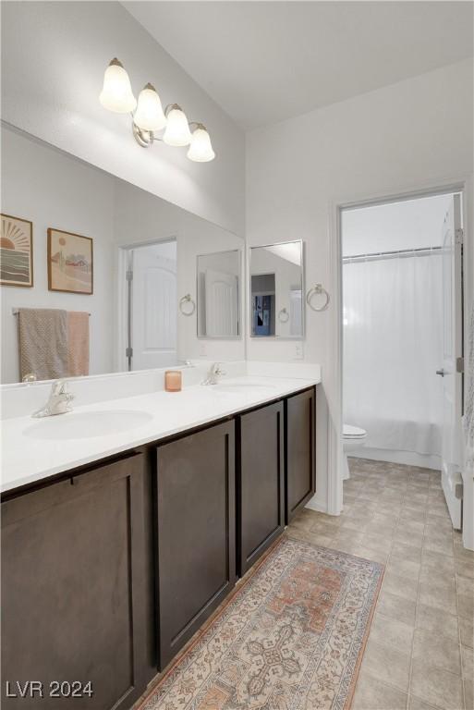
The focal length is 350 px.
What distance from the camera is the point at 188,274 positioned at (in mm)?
2041

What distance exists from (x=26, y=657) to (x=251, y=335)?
202 centimetres

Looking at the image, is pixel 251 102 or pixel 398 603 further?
pixel 251 102

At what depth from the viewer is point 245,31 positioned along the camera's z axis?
167 cm

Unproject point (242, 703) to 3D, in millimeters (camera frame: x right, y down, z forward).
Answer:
(17, 1071, 1075)

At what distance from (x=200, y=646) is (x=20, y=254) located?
1.53 meters

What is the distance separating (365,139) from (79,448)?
2.28 m

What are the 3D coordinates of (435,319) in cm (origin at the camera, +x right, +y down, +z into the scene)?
(180, -32, 317)

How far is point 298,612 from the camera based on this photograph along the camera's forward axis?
1.44 m

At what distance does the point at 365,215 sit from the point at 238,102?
1.33 m

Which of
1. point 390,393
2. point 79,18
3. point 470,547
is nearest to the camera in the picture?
point 79,18

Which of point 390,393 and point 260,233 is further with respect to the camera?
point 390,393

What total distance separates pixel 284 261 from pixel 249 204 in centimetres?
52

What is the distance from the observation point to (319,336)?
7.43 feet

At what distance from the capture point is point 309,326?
90.4 inches

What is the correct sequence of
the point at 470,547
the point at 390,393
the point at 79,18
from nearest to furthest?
the point at 79,18, the point at 470,547, the point at 390,393

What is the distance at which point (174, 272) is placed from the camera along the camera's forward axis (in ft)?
6.32

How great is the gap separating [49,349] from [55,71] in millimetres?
1008

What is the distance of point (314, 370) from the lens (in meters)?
2.28

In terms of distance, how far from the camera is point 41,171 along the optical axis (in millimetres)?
1256

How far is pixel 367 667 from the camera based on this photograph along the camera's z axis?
120 cm

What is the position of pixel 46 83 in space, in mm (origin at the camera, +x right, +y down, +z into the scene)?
(-674, -960, 1239)

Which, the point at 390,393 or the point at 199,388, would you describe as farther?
the point at 390,393
